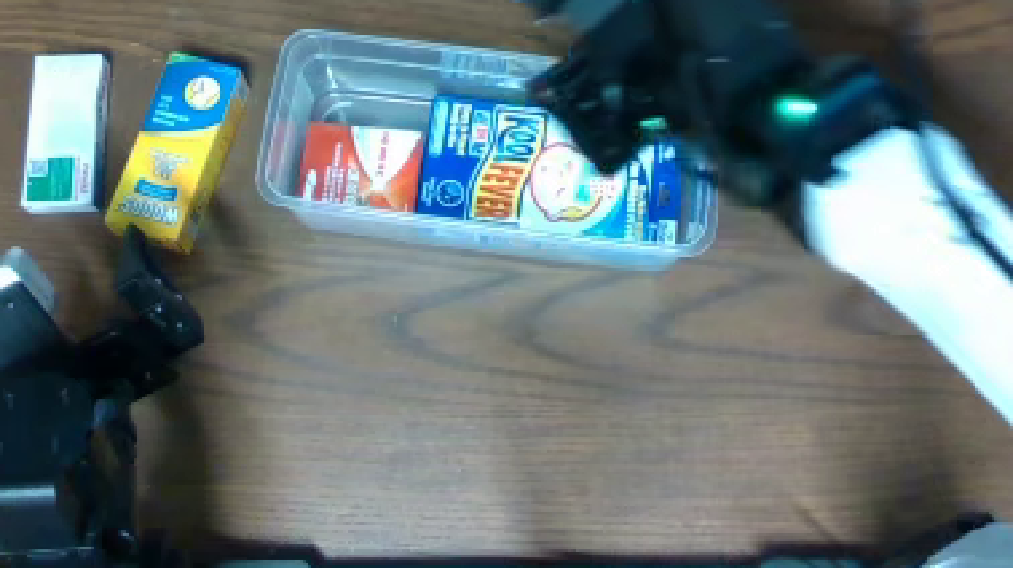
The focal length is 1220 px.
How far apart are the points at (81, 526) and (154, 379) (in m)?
0.13
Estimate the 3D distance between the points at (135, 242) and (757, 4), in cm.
40.1
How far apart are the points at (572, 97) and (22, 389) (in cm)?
32.8
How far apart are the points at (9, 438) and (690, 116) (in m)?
0.38
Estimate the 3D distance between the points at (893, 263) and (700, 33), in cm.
15.1
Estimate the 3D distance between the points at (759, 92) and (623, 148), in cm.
12.9
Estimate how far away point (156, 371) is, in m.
0.73
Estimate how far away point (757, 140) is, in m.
0.58
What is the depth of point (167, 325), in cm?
73.2
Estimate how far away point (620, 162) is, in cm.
71.5
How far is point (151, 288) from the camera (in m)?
0.71
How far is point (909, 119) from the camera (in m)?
0.54
